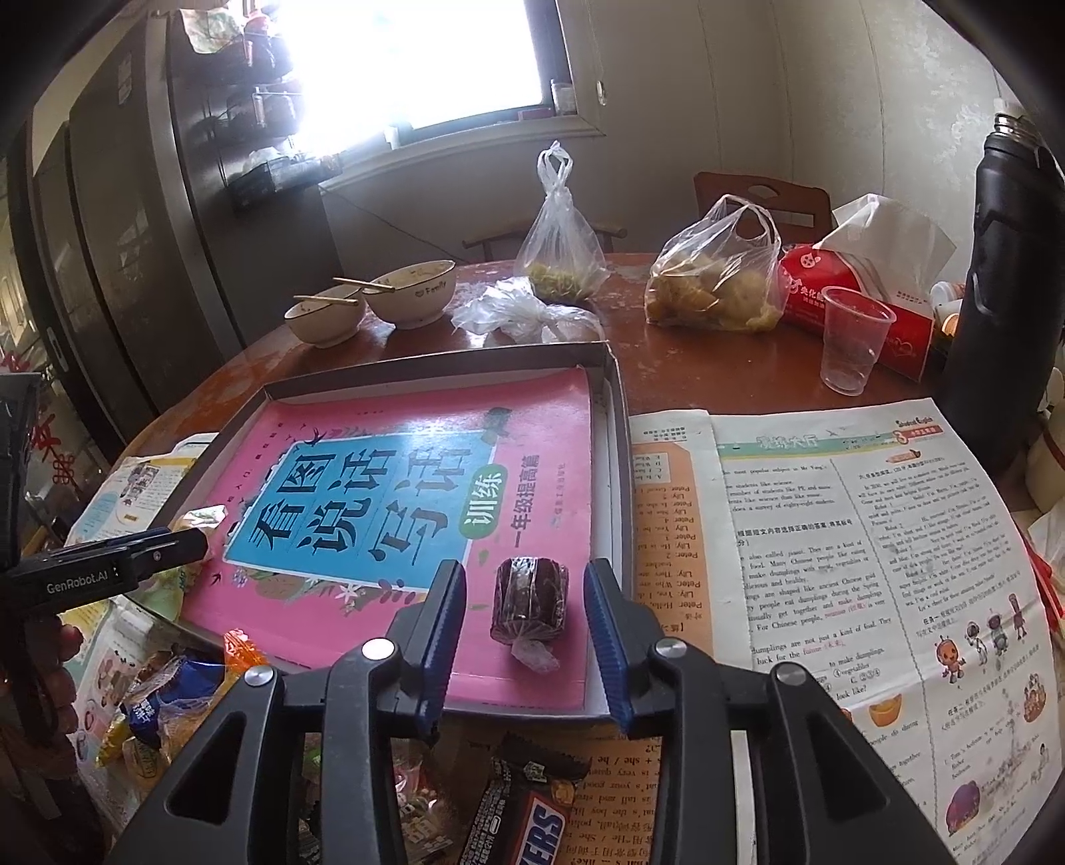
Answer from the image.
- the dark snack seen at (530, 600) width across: 2.6 cm
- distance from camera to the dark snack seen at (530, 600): 13.6 cm
